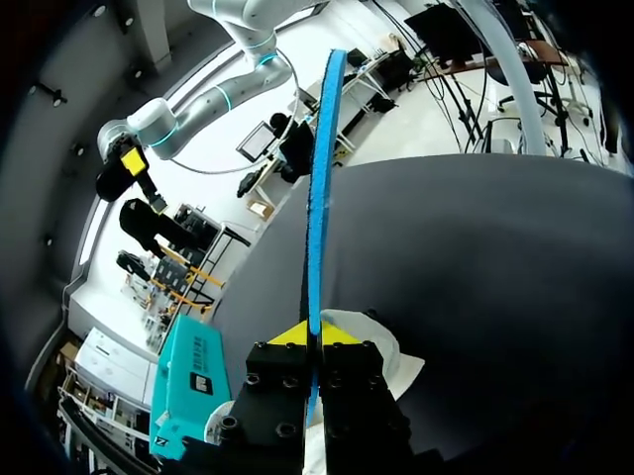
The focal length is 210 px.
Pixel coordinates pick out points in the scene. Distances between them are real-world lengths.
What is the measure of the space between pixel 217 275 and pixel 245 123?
238.7cm

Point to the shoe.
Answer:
(395, 359)

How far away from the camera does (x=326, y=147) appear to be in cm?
6.7

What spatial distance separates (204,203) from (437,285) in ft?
10.100

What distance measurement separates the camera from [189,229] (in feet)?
7.545

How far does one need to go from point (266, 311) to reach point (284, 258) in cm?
15.3

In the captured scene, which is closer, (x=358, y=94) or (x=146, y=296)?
(x=146, y=296)

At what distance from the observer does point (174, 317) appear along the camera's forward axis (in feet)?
7.203

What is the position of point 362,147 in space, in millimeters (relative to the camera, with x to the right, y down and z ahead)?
(638, -1296, 2613)

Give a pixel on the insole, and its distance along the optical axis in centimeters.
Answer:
[319,198], 7.5 centimeters

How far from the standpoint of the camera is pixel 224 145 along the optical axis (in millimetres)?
2634

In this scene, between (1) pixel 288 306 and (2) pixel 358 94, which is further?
(2) pixel 358 94

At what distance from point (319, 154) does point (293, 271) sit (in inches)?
16.99

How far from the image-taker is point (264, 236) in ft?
2.663

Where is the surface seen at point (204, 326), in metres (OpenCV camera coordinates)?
(-0.364, 0.275, 0.580)

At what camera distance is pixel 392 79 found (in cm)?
300.6

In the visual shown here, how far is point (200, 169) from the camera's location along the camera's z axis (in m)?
2.560

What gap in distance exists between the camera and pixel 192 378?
34.0cm

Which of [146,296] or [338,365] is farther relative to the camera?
[146,296]
